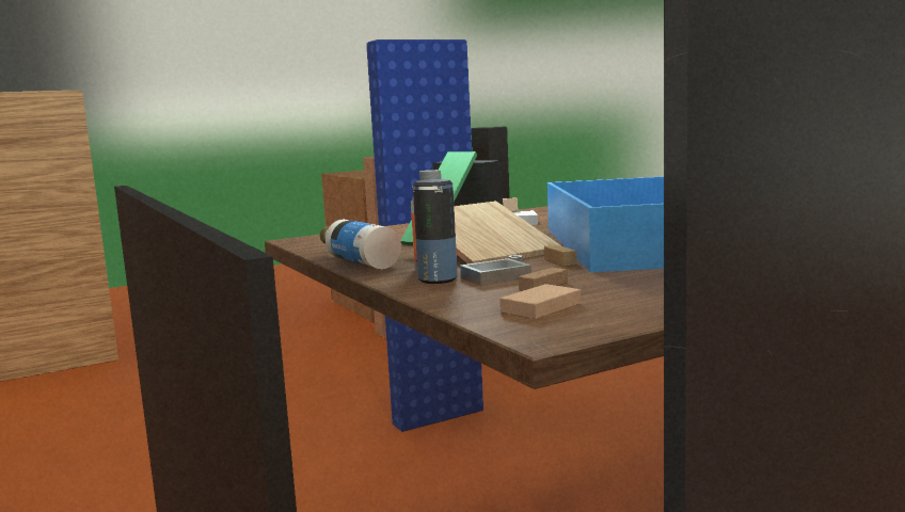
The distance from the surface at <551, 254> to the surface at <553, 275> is 16.0 cm.
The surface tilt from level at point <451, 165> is 41°.
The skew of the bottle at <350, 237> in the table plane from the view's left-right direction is 55°.
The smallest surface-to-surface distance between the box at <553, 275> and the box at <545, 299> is 3.0 cm.
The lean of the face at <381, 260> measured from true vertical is 0°.
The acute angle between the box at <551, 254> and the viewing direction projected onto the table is 19°.
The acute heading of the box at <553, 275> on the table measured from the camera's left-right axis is 44°.
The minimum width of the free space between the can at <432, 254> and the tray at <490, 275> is 0.4 cm.
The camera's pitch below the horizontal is 10°.
